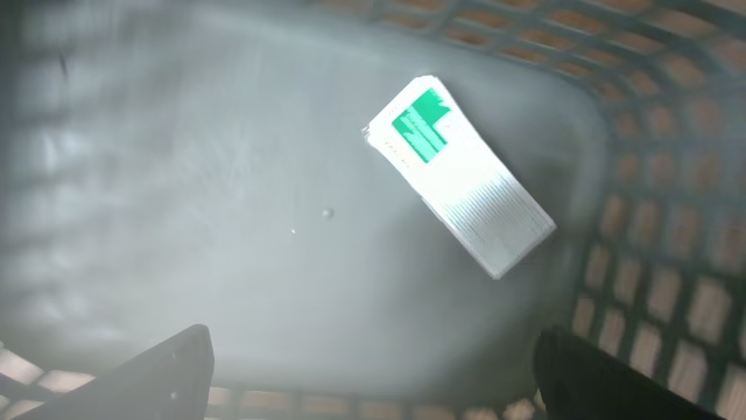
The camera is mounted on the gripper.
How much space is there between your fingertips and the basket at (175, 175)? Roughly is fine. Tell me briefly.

Around 18cm to the basket at (175, 175).

